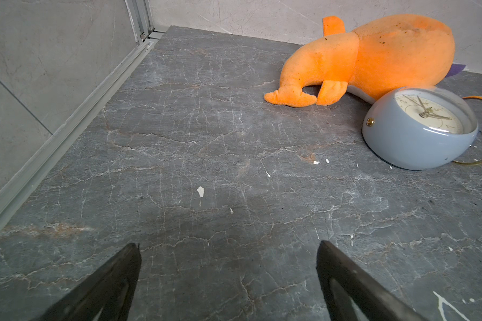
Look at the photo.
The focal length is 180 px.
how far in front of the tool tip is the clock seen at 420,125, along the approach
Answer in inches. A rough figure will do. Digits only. 4
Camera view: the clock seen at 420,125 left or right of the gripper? right
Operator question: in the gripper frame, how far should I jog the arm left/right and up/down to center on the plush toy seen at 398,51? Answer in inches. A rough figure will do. right by 8, then up by 4
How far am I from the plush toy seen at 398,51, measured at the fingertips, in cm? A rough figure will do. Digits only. 28
